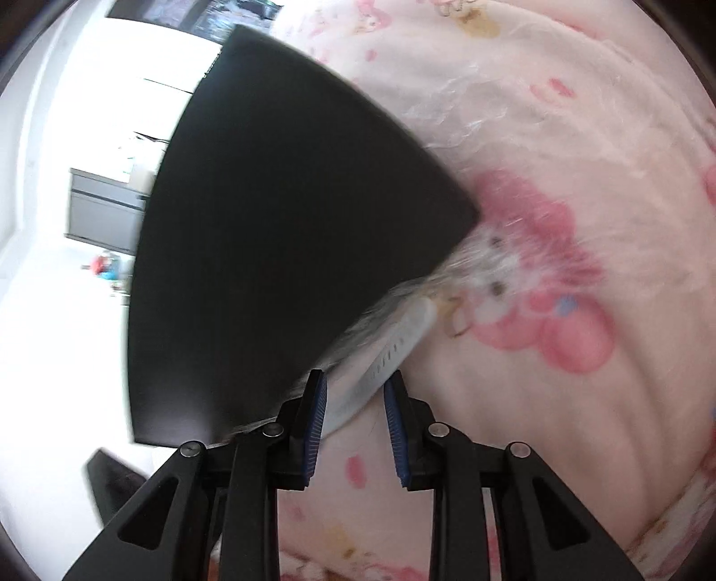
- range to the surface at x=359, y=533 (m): 0.117
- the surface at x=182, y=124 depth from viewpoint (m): 0.067
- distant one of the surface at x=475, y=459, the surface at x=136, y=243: surface at x=136, y=243
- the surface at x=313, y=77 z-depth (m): 0.071
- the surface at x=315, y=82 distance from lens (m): 0.073
